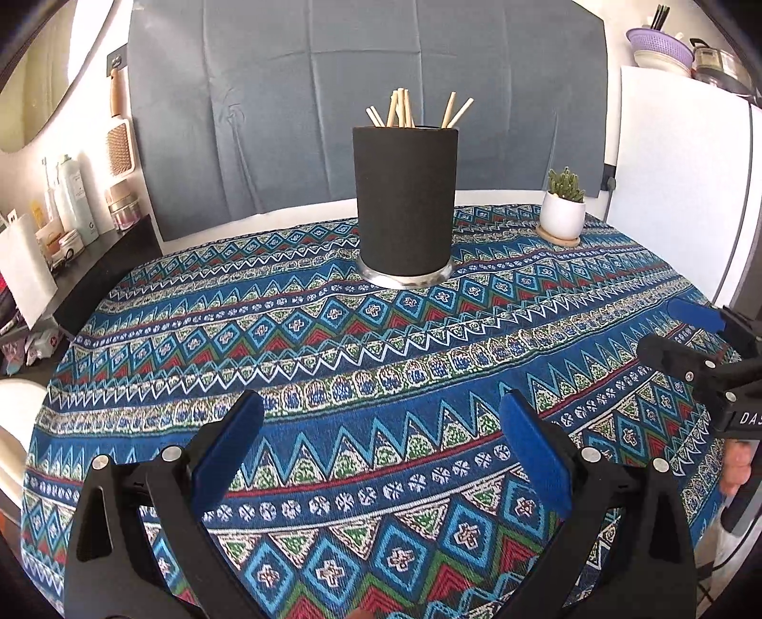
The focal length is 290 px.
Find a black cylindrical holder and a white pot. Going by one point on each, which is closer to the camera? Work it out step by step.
Black cylindrical holder: pixel (404, 200), depth ≈ 26.0 cm
White pot: pixel (563, 210), depth ≈ 37.1 cm
Comparison: 26.0 < 37.1
Answer: black cylindrical holder
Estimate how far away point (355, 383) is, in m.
0.207
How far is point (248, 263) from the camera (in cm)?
37.4
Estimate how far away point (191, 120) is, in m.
0.383
